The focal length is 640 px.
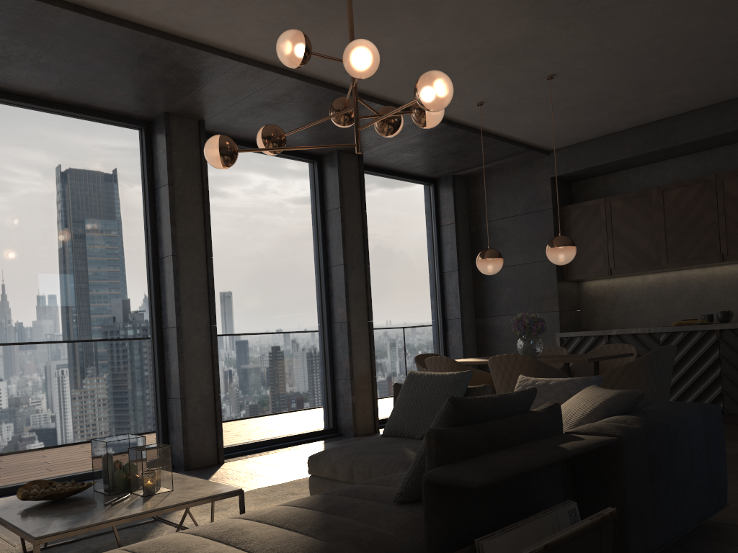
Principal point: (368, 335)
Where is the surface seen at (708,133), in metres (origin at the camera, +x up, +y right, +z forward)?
(1.94, 3.27, 6.14)

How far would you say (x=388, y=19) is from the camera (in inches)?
162

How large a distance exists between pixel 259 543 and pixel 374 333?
5392 mm

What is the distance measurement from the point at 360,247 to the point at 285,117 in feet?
5.62

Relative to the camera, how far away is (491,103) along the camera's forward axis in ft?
18.7

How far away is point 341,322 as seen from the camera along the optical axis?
669cm

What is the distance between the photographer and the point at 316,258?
6765mm

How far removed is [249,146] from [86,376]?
268 cm

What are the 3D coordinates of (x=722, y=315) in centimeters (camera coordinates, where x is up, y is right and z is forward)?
(20, 350, 630)

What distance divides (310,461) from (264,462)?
1.81m

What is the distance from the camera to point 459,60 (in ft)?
15.7

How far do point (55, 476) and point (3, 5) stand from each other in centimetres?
323

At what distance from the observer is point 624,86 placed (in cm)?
551

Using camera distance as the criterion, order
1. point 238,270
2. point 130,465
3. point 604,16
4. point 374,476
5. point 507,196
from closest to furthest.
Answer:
point 130,465, point 374,476, point 604,16, point 238,270, point 507,196

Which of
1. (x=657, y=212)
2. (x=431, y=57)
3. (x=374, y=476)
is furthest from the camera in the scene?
(x=657, y=212)

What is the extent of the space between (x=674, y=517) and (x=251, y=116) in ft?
14.9

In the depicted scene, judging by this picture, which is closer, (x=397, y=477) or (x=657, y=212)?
(x=397, y=477)

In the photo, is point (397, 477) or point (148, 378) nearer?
point (397, 477)

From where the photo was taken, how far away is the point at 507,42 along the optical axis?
14.9 ft

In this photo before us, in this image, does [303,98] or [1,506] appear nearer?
[1,506]

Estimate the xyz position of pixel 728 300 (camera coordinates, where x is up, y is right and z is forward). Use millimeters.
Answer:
(349, 3675, 6497)

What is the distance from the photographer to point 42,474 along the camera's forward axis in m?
4.82

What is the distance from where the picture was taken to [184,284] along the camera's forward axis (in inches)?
213
